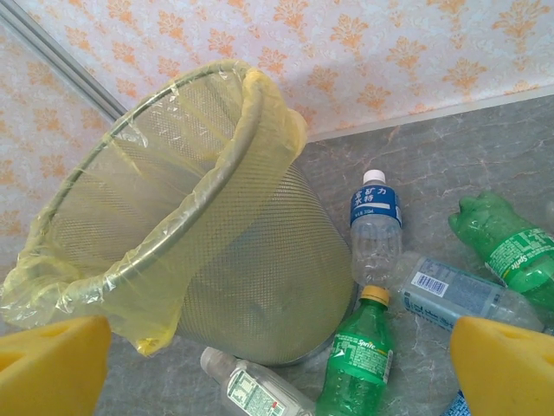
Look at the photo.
If crop_x is updated from the green Sprite bottle at column 516, row 250's center x to the yellow cap at column 377, row 294's center x, does the crop move toward the left or right?
=> left
A hand reaching in from which edge of the photo is less likely to knock the yellow cap at column 377, row 294, right or left?
=> left
